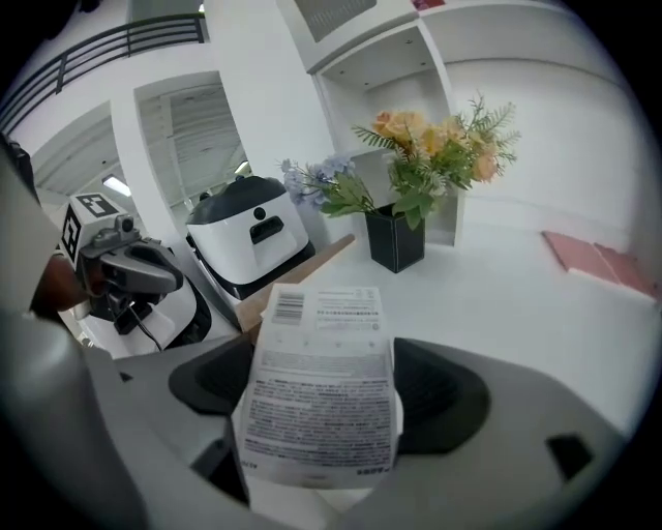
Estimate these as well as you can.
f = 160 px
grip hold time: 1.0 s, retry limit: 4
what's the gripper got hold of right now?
It's holding a pale packet with a barcode and small printed text.
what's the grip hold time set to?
The grip hold time is 1.0 s.
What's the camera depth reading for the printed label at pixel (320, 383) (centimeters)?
6.8
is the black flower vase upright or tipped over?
Upright.
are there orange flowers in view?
Yes, there are.
